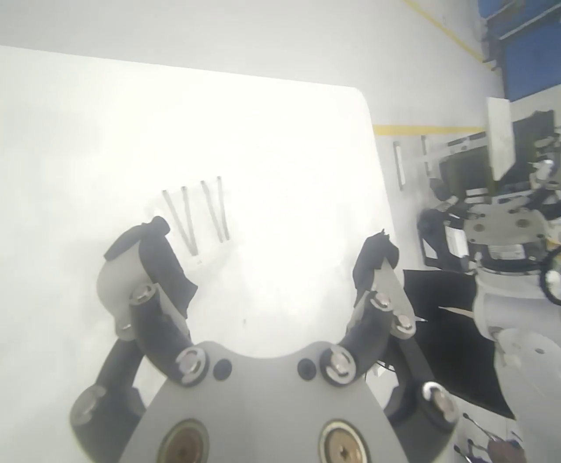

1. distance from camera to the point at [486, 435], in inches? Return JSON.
{"result_in": 98.9}
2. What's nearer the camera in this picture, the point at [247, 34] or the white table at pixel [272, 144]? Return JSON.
{"result": "white table at pixel [272, 144]"}
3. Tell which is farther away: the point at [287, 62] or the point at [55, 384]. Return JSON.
{"result": "point at [287, 62]"}
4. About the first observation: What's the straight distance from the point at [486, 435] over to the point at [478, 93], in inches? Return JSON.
{"result_in": 203.4}
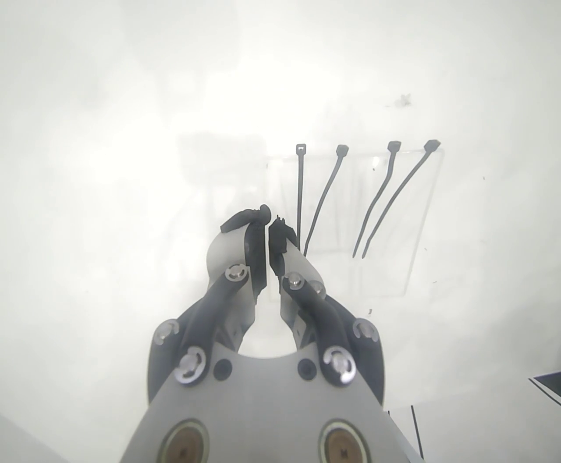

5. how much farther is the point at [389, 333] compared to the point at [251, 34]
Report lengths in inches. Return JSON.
{"result_in": 4.3}
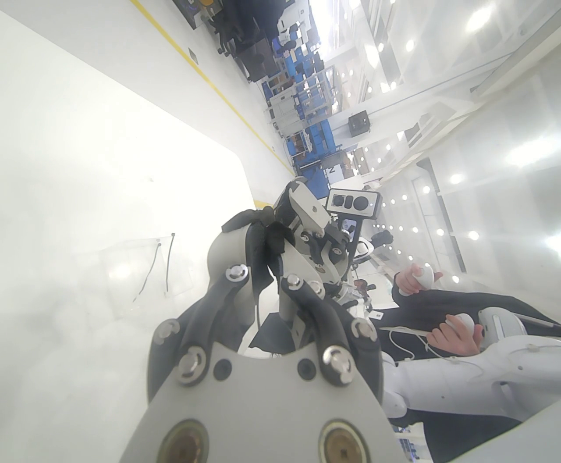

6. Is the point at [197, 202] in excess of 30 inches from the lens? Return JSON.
{"result": false}
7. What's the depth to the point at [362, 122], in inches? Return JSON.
{"result_in": 201.5}
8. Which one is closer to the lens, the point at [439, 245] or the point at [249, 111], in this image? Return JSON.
{"result": "point at [249, 111]"}
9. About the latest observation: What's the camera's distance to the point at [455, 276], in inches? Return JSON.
{"result_in": 210.5}
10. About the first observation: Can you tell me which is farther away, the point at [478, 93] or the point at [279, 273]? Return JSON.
{"result": "point at [478, 93]"}
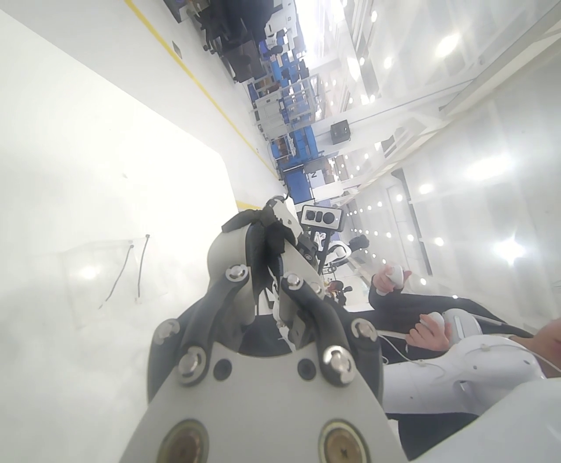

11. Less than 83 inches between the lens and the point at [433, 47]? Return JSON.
{"result": false}
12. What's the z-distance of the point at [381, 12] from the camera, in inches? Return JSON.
{"result_in": 193.7}
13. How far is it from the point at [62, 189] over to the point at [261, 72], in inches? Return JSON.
{"result_in": 190.6}
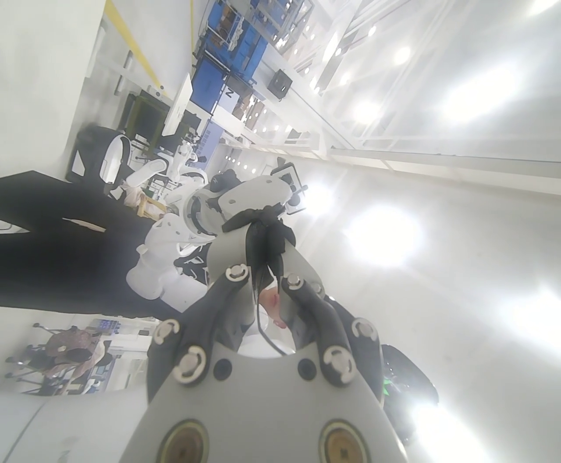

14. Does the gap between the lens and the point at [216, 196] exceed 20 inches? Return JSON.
{"result": false}
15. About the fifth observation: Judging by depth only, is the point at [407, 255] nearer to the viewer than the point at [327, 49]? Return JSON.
{"result": true}
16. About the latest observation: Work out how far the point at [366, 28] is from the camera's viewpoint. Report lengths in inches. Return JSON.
{"result_in": 207.3}
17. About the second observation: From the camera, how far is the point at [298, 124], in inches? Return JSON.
{"result_in": 6.0}
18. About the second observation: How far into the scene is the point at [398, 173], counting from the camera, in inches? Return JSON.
{"result_in": 6.7}
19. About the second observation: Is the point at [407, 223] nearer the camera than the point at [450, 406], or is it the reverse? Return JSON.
{"result": "point at [407, 223]"}
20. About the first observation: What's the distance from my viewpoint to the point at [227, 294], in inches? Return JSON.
{"result_in": 11.8}
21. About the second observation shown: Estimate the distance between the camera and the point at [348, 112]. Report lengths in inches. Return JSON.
{"result_in": 5.9}
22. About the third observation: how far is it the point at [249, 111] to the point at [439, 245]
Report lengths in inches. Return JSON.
{"result_in": 239.7}
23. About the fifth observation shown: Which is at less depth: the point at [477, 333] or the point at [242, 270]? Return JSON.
{"result": "point at [242, 270]"}
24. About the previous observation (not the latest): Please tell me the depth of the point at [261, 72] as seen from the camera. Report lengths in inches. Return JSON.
{"result_in": 154.9}
